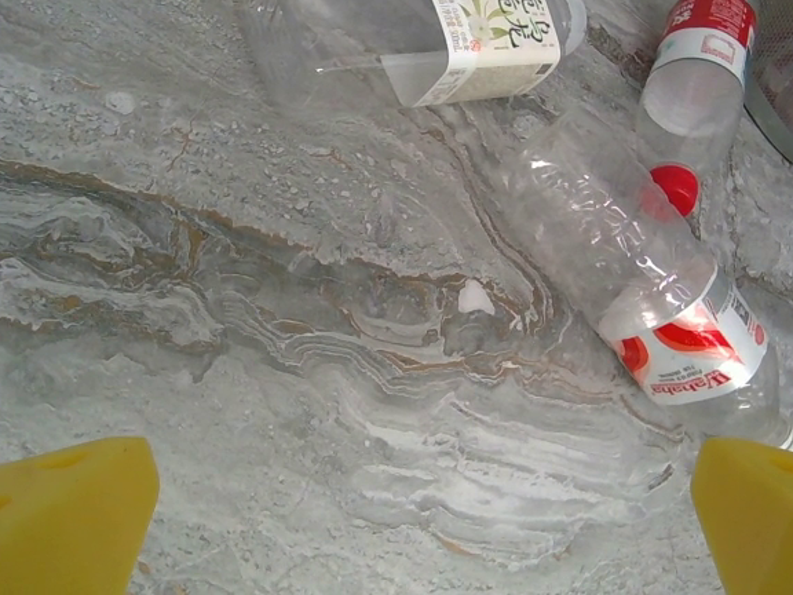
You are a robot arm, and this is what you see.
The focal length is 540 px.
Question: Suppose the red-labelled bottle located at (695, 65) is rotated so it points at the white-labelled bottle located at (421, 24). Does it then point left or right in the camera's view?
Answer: Left

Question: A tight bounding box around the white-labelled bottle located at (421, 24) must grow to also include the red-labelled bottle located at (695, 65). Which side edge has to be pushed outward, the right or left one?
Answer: Right

